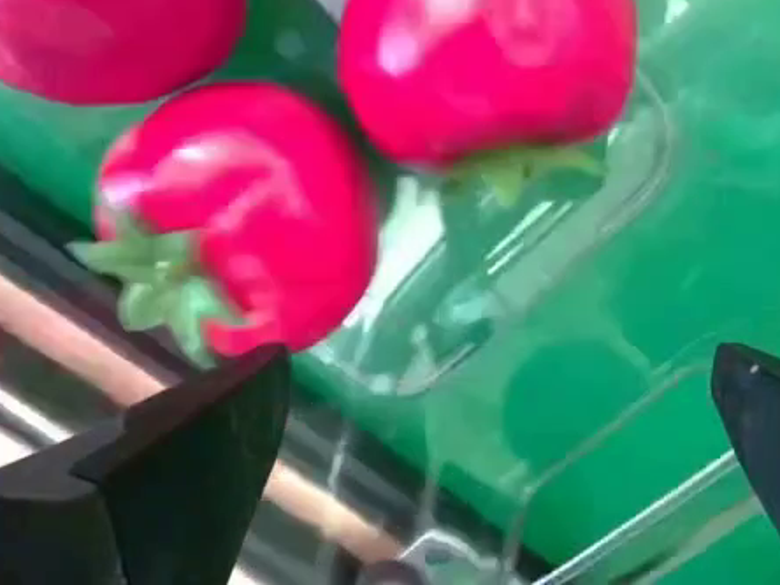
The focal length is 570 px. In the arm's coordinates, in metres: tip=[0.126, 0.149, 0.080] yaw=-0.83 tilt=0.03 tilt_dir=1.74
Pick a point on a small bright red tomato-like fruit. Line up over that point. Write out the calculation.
Small bright red tomato-like fruit: pixel (95, 28)
Going straight down, the gripper lands at: (495, 244)
Offset right in the picture ≈ -0.083 m
Offset up in the picture ≈ 0.064 m
Picture right, in the arm's axes = (cos(yaw), sin(yaw)) = (cos(-0.83), sin(-0.83)) = (0.675, -0.738)
Picture up, in the arm's axes = (-sin(yaw), cos(yaw)) = (0.738, 0.675)
Move = offset right · picture right + offset up · picture up = -0.083 · (0.675, -0.738) + 0.064 · (0.738, 0.675) = (-0.009, 0.104) m
New position = tip + move = (0.126, 0.149) + (-0.009, 0.104) = (0.117, 0.253) m
Length of the move = √((-0.009)² + 0.104²) = 0.104 m
Already lined up (within 0.02 m)? 0.104 ≥ 0.02, so no
